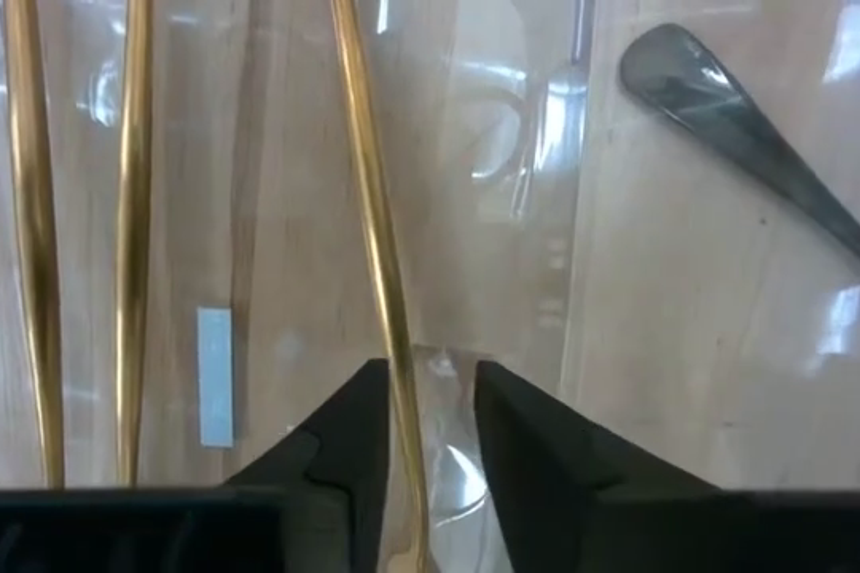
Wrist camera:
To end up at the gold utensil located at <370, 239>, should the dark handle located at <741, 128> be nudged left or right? Left
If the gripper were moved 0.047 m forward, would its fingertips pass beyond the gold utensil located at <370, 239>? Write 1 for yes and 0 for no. 1
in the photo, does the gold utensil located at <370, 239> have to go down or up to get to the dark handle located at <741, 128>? Up
